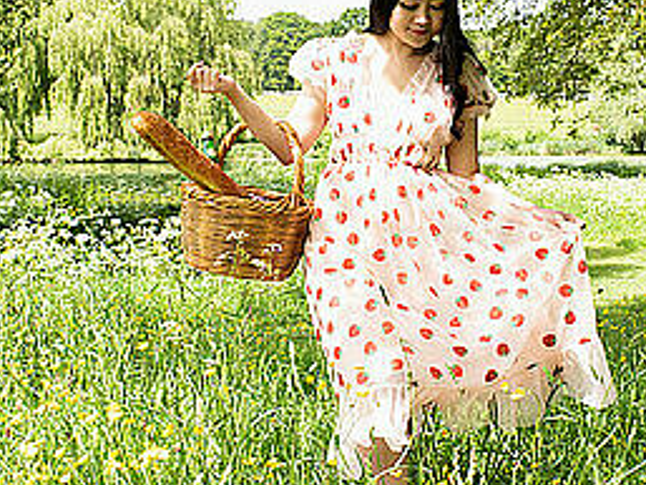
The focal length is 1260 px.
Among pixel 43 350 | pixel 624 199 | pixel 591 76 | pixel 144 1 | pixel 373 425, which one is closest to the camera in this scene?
pixel 373 425

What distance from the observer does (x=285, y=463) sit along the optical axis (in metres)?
3.38

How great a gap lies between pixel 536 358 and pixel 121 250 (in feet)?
14.4

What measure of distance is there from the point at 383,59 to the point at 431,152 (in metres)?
0.32

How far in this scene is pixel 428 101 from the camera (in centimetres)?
373

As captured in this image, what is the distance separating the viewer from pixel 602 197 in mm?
15772

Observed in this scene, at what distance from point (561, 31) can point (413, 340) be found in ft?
55.4

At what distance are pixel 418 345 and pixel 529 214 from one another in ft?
1.82

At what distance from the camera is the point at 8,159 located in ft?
90.2

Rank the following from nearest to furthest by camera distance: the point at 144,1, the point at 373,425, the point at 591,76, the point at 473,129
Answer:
the point at 373,425 → the point at 473,129 → the point at 591,76 → the point at 144,1

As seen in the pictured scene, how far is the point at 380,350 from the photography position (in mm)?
3390

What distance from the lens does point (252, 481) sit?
3.26 meters

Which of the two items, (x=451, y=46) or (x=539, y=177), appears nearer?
(x=451, y=46)

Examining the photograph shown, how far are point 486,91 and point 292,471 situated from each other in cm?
133

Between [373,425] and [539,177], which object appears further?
[539,177]

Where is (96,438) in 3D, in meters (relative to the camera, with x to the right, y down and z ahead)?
(-0.60, 0.52, 3.42)

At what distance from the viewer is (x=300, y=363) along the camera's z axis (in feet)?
16.8

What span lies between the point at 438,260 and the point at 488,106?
1.91ft

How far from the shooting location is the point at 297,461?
3.31m

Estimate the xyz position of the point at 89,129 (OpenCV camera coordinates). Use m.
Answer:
(-4.77, -2.32, 25.93)

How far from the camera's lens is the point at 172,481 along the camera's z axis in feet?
10.7

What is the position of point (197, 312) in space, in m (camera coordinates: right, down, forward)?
(-0.57, 0.32, 5.77)

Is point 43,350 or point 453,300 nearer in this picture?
point 453,300
